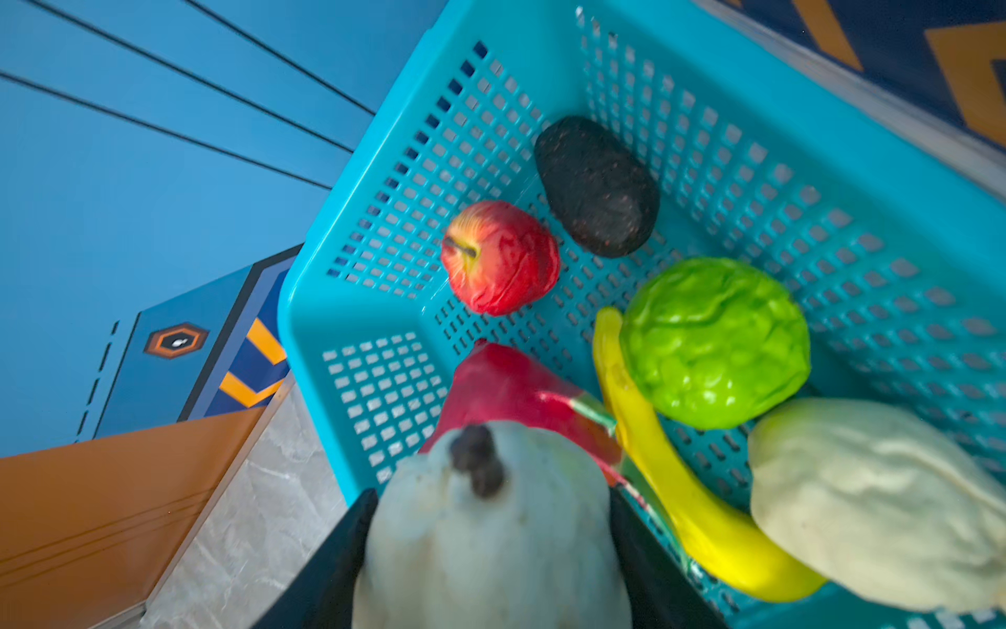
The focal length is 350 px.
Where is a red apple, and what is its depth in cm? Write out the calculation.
Location: (501, 258)
Opposite edges: (472, 204), (524, 305)
Size in pixels = √((524 − 472)² + (305 − 204)²) = 114 px
Real size ≈ 6.4 cm
Depth = focal length × real size ÷ size in pixels = 350 × 6.4 ÷ 114 = 19.6 cm
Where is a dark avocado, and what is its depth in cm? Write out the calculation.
Location: (596, 185)
Opposite edges: (549, 127), (642, 244)
Size in pixels = √((642 − 549)² + (244 − 127)²) = 149 px
Real size ≈ 8.5 cm
Depth = focal length × real size ÷ size in pixels = 350 × 8.5 ÷ 149 = 20.0 cm
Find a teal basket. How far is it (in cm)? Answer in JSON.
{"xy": [816, 190], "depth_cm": 11.3}
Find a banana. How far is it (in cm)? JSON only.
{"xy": [680, 506], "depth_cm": 17.5}
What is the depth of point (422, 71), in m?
0.184
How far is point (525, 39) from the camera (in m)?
0.189
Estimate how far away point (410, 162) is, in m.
0.213
